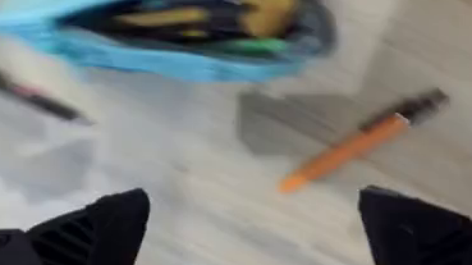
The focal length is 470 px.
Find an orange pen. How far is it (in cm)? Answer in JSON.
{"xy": [407, 114], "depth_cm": 35.0}
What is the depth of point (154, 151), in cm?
40.9
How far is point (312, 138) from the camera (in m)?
0.378
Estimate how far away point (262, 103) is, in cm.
37.6
